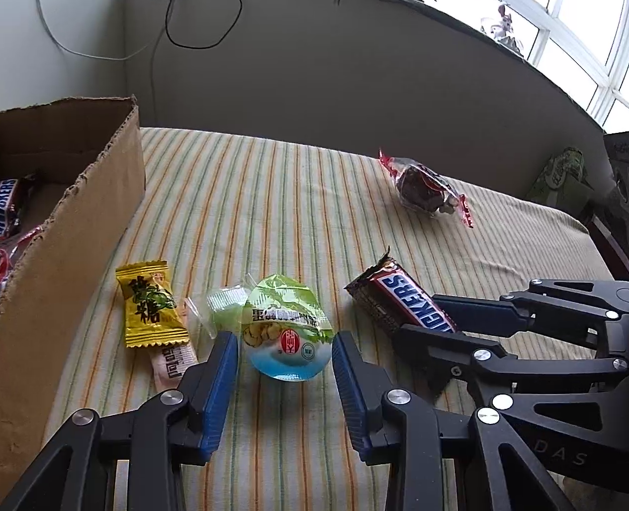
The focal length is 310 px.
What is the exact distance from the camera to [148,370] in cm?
11.0

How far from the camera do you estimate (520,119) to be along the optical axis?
59.9 cm

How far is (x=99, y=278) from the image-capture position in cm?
12.5

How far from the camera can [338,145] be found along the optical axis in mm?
653

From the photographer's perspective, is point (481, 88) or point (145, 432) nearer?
point (145, 432)

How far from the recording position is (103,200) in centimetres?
11.0

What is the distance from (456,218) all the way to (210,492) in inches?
10.00

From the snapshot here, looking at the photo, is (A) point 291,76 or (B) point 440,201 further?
(A) point 291,76

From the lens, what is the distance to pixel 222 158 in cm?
21.6

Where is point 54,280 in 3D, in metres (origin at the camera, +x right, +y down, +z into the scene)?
(-0.091, 0.008, 0.079)

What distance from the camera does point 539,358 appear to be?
16.7 cm

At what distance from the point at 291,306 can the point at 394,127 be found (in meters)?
0.62

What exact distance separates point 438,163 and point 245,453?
752 millimetres

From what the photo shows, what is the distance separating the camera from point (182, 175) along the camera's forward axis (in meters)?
0.19

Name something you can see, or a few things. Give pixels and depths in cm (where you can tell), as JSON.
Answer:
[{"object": "torn brown cardboard box", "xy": [57, 268], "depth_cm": 8.0}, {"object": "red-ended clear pastry packet", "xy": [425, 186]}]

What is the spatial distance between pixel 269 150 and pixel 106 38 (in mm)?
476

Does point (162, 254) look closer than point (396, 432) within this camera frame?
No

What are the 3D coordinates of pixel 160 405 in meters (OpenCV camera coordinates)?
(-0.041, 0.041, 0.069)
